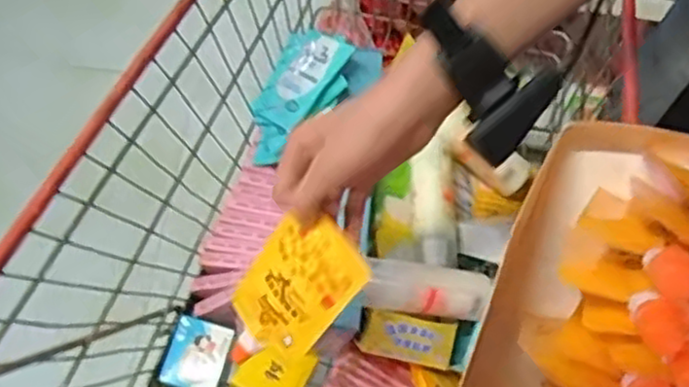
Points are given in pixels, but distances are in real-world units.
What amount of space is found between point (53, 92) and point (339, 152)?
1797 millimetres

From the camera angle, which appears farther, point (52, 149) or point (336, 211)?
point (52, 149)

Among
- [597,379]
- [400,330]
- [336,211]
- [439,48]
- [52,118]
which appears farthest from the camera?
[52,118]

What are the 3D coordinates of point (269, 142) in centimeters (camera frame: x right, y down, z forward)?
(-8.2, -5.6, 78.6)

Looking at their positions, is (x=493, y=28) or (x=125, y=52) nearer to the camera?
(x=493, y=28)

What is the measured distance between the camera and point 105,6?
2069 mm

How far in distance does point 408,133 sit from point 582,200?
135 mm

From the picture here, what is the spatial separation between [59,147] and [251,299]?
1.760 m

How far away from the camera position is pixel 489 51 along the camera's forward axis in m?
0.441

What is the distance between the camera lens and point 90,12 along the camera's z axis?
2029mm

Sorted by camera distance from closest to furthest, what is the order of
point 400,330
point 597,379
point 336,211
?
point 597,379 → point 336,211 → point 400,330

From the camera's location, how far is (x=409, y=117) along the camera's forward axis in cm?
44.2

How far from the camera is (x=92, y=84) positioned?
7.009 feet

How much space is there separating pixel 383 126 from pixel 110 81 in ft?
6.308

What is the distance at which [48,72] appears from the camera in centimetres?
200.8

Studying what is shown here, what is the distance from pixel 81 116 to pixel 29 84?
199 mm

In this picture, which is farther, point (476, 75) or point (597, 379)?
point (476, 75)

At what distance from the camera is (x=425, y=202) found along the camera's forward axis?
2.461ft

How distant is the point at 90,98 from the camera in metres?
2.149

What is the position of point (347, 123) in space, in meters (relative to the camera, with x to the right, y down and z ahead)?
(0.002, -0.043, 0.446)

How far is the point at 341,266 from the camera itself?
472 millimetres

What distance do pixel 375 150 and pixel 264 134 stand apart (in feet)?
1.204

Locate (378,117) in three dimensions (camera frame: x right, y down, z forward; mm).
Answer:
(20, -46, 439)
